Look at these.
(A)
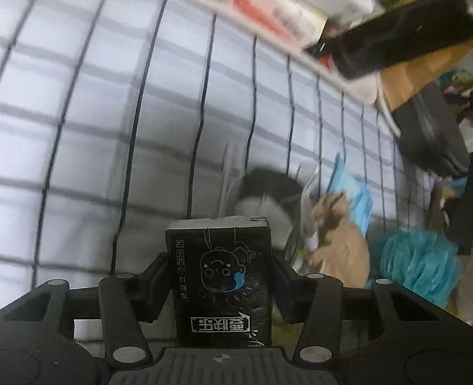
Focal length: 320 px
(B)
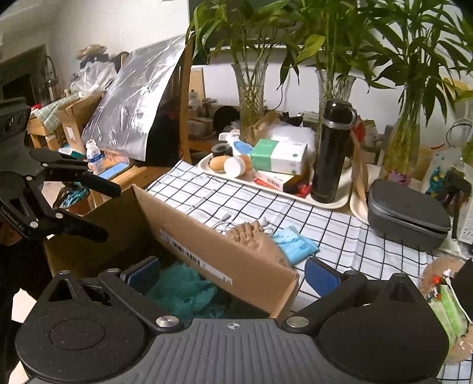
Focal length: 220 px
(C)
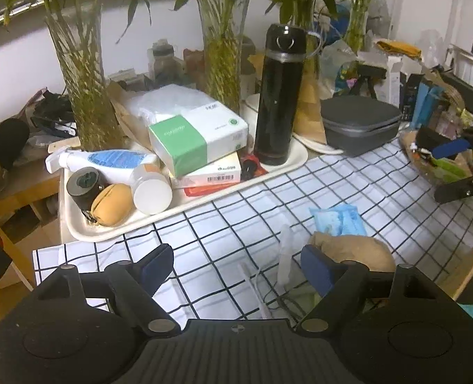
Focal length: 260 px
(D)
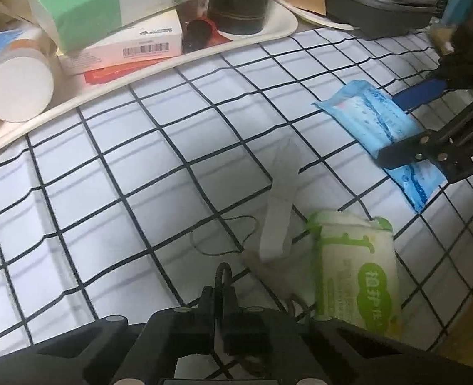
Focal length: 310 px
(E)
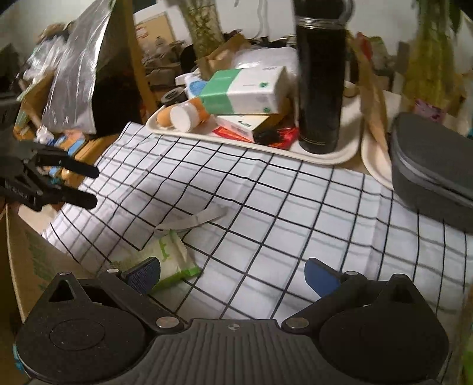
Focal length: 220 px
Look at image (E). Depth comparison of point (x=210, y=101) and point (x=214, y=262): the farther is point (x=210, y=101).
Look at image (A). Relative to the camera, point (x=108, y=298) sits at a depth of 87 mm.
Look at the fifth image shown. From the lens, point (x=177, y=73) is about 780 mm away.
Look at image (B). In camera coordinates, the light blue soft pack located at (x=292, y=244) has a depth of 396 mm.
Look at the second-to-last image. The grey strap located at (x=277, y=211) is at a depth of 198 mm.
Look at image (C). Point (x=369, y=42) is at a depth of 735 mm.
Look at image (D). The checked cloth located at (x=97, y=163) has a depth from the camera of 197 mm.
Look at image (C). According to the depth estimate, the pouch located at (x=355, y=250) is 285 mm from the camera.
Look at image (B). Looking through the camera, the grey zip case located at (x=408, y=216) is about 332 mm away.
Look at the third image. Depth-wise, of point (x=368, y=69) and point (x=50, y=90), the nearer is point (x=368, y=69).
